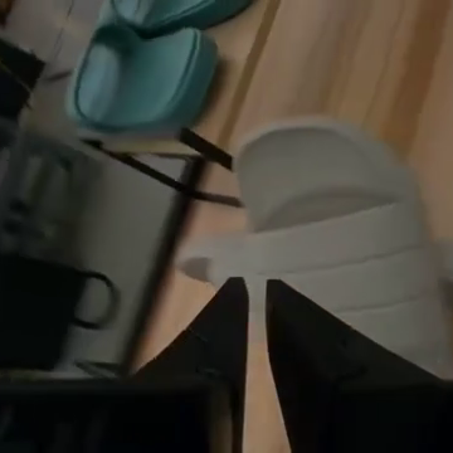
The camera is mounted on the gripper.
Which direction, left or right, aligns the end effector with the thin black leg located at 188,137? left
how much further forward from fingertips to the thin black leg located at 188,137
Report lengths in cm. 21.5
